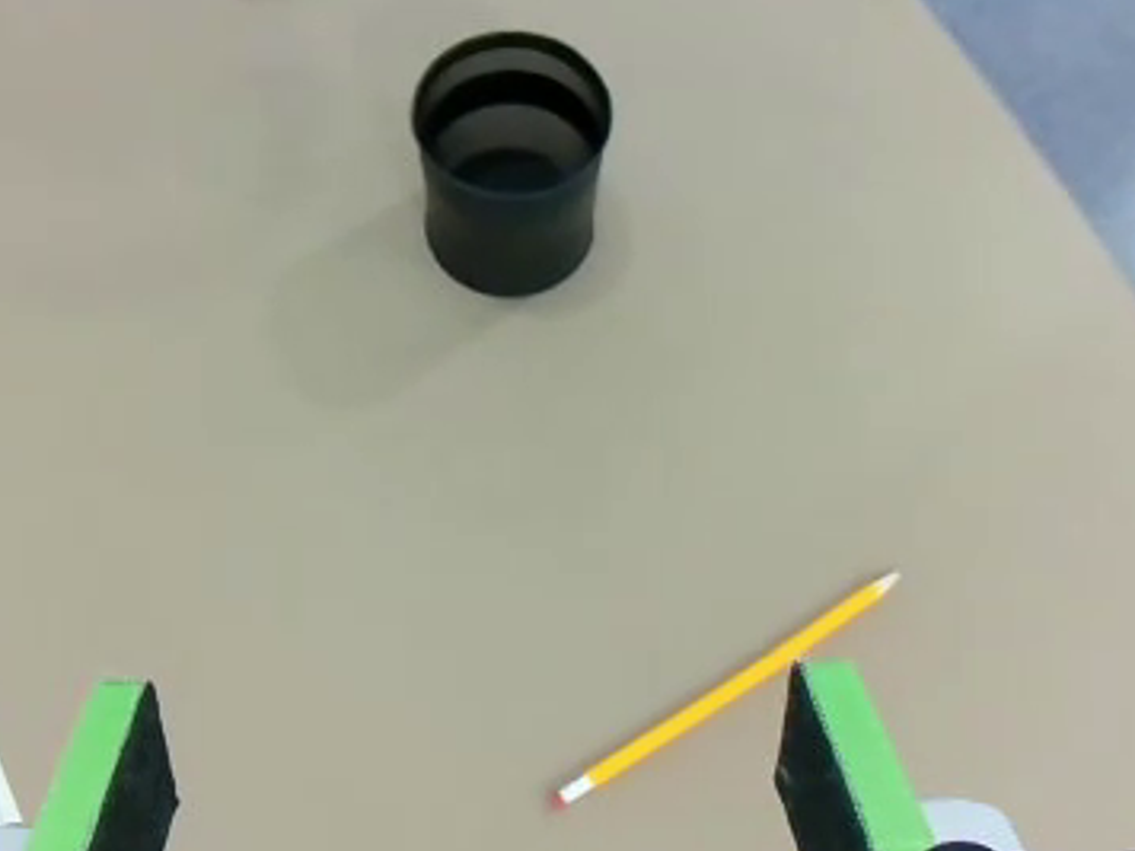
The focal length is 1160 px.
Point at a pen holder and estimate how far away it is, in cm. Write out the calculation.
Pixel: (508, 106)
Edges: (511, 33), (511, 294)
Size in the image = 294 - 33 = 261 px
Real size ~ 12.0 cm
Depth = focal length * real size / size in the image = 1160 * 12.0 / 261 = 53.3 cm
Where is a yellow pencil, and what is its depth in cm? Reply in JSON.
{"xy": [594, 776], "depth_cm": 46.1}
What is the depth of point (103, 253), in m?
0.56
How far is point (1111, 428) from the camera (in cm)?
51.2
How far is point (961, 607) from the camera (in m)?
0.49
